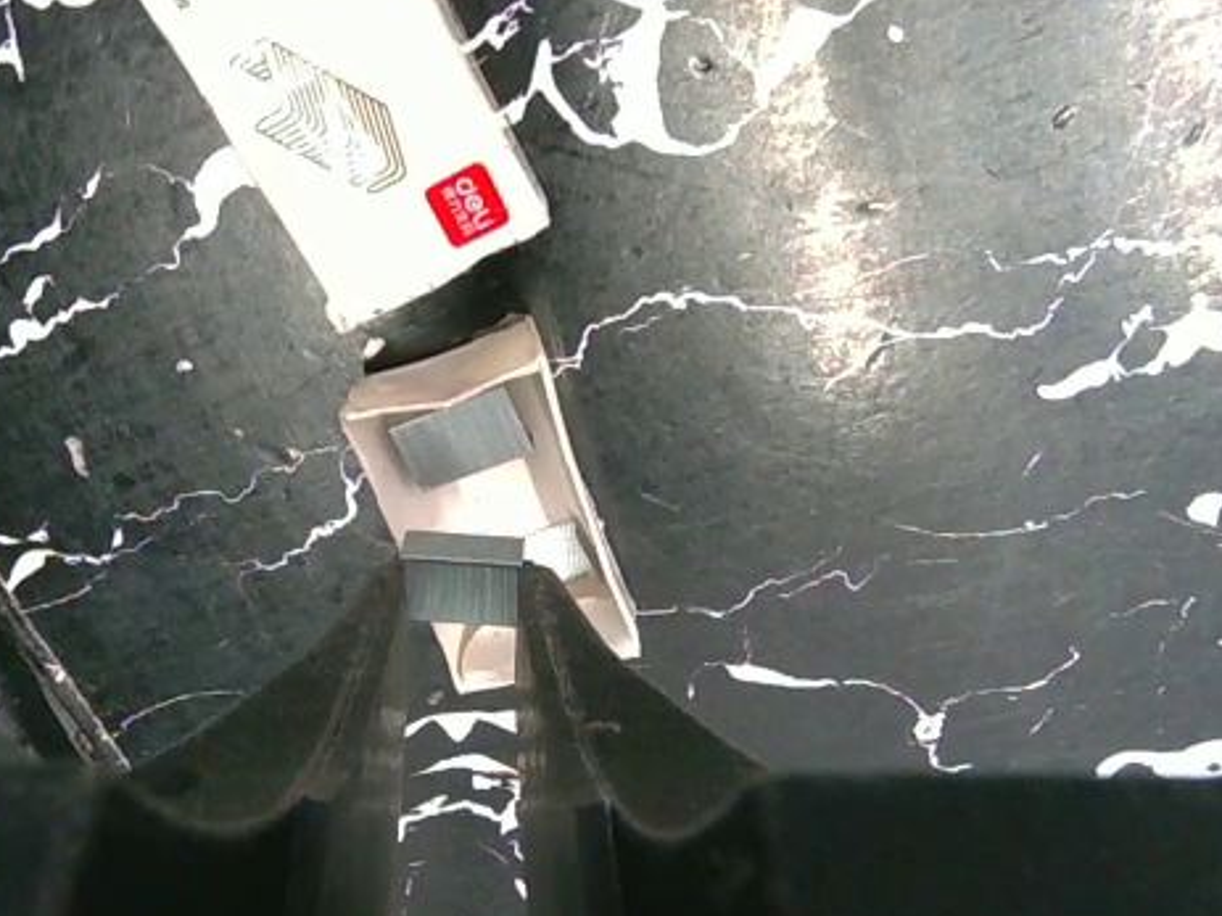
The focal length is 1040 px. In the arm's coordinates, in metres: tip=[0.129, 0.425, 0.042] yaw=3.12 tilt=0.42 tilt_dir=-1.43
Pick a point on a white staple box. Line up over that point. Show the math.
White staple box: pixel (328, 59)
Where the gripper would land: (463, 588)
Offset right in the picture ≈ -0.016 m
Offset up in the picture ≈ 0.072 m
Picture right, in the arm's axes = (cos(yaw), sin(yaw)) = (cos(3.12), sin(3.12)) = (-1.000, 0.022)
Picture up, in the arm's axes = (-sin(yaw), cos(yaw)) = (-0.022, -1.000)
Move = offset right × picture right + offset up × picture up = -0.016 × (-1.000, 0.022) + 0.072 × (-0.022, -1.000) = (0.014, -0.072) m
New position = tip + move = (0.129, 0.425) + (0.014, -0.072) = (0.143, 0.353) m
Distance to move = √(0.014² + (-0.072)²) = 0.073 m
Lined up before moving (within 0.02 m)? 0.073 ≥ 0.02, so no
